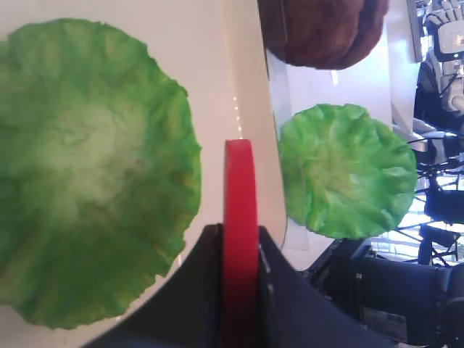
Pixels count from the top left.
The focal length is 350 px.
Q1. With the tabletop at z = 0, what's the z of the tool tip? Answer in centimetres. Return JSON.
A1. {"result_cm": 7.9}

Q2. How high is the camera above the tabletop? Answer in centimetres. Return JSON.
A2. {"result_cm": 15.1}

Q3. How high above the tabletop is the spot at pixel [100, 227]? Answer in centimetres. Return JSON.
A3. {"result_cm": 2.0}

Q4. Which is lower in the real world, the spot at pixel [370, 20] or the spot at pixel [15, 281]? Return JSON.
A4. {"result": "spot at pixel [15, 281]"}

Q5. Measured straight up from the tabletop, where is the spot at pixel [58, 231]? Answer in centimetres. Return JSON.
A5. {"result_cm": 1.9}

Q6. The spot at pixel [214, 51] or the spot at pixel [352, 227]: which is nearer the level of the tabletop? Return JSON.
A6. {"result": "spot at pixel [214, 51]"}

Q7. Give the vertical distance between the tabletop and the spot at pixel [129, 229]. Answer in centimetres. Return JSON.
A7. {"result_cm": 2.0}

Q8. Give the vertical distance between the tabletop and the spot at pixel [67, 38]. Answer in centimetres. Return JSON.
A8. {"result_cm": 1.9}

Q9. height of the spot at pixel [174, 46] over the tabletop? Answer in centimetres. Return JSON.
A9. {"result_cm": 0.0}

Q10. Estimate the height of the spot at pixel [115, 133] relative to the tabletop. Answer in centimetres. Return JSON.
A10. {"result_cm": 1.9}

